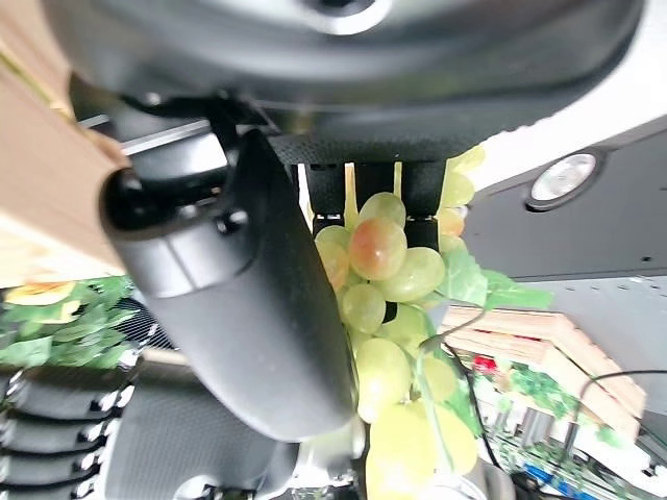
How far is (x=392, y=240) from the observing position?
0.339 feet

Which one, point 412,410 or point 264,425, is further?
point 412,410

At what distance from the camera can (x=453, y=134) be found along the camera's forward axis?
2.74 inches

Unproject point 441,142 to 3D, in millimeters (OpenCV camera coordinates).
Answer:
(27, -29, 77)

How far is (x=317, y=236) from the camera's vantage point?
0.129m

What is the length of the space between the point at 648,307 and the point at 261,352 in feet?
2.101

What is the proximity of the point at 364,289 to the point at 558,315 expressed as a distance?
0.724 metres

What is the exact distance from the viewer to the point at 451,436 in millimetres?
114

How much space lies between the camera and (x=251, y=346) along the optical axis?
6.1 centimetres

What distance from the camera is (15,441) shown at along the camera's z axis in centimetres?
15.0

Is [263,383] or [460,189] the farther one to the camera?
[460,189]

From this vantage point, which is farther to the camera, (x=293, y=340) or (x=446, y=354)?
(x=446, y=354)

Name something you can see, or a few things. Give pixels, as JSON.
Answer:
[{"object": "grapes", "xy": [380, 261]}]

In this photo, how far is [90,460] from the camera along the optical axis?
0.162m

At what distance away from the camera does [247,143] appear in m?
0.055

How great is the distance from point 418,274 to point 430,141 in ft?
0.174

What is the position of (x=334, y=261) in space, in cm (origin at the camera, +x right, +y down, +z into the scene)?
(0.1, 0.1, 11.6)

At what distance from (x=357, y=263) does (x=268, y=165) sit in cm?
5.8
